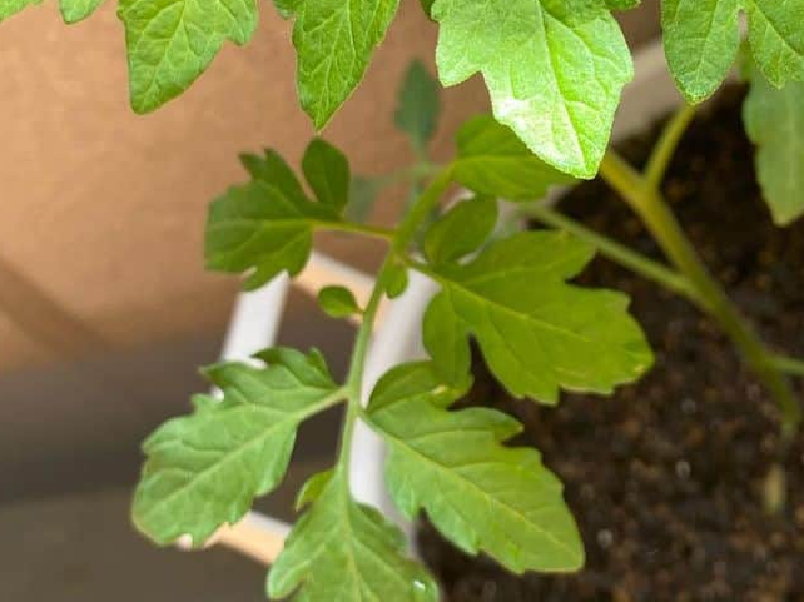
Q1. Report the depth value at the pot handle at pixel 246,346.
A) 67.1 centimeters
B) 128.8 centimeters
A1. A) 67.1 centimeters

